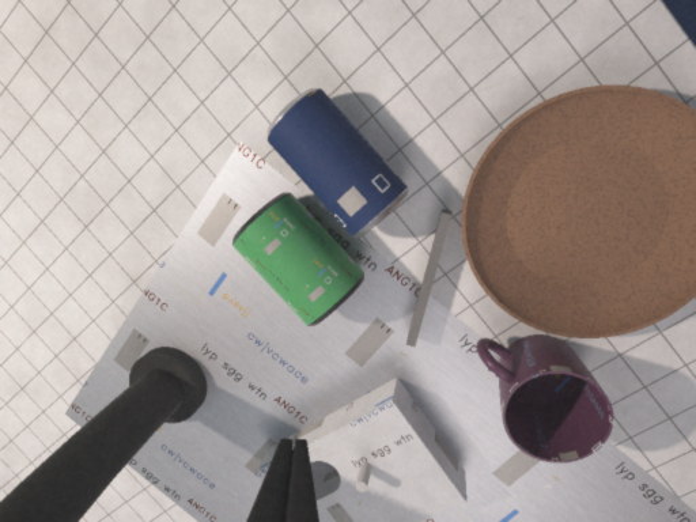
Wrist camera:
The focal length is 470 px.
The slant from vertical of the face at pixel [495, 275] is 57°.
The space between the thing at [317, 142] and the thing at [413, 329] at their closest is 3 cm.
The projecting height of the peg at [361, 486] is 3 cm.
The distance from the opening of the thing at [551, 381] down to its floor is 8 cm.
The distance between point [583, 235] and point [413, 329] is 18 cm.
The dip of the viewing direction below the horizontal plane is 71°.
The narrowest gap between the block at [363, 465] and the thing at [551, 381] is 8 cm.
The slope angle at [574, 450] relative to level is 88°.
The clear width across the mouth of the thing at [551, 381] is 8 cm.
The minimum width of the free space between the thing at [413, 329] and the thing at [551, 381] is 5 cm.
